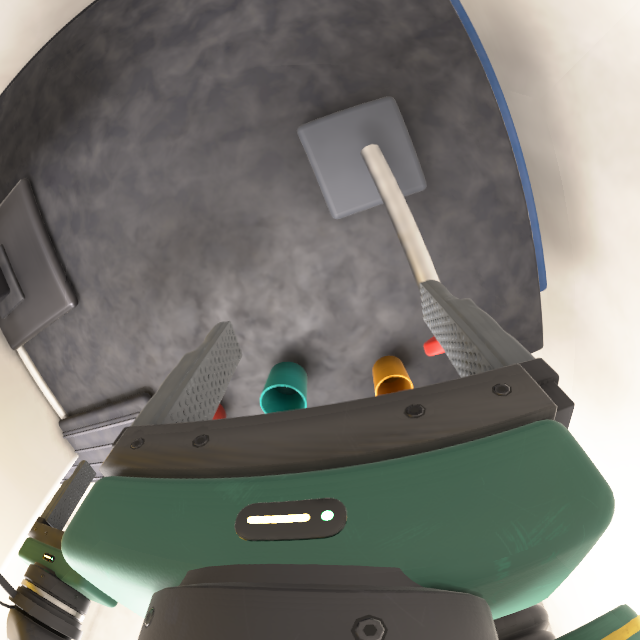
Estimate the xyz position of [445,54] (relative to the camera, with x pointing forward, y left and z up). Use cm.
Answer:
(30.7, -16.6, 35.1)

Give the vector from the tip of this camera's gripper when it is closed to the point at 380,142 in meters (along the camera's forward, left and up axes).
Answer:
(0.135, -0.063, 0.198)

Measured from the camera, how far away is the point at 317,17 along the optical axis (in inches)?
11.54

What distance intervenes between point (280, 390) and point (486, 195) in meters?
0.42

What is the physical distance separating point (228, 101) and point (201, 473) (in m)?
0.43

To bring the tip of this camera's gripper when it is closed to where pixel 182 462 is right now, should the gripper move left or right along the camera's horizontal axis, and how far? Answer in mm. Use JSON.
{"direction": "left", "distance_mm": 35}

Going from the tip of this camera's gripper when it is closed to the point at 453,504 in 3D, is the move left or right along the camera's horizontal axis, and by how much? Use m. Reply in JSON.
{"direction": "right", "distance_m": 0.017}

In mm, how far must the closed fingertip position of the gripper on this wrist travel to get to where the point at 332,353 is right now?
302

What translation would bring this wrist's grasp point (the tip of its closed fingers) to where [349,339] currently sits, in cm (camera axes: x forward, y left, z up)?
(28.7, -3.9, -2.8)

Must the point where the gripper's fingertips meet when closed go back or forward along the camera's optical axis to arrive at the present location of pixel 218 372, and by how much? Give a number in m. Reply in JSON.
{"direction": "back", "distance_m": 0.029}

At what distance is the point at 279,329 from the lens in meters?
0.47

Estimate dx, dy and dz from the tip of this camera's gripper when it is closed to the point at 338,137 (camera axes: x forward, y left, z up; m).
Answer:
(0.135, -0.016, 0.202)

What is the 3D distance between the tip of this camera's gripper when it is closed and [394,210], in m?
0.14

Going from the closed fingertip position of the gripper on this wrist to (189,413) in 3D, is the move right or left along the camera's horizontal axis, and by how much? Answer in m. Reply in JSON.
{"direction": "left", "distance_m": 0.057}

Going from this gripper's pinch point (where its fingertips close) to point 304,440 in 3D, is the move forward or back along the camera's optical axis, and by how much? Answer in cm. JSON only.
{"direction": "back", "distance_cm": 12.0}

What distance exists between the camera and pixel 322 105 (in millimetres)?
347

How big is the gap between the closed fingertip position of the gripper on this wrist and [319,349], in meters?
0.30

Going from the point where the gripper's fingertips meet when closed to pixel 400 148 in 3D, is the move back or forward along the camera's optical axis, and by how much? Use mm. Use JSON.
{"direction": "forward", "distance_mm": 137}

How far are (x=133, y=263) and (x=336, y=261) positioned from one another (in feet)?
1.00

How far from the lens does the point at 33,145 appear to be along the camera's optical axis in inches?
13.62
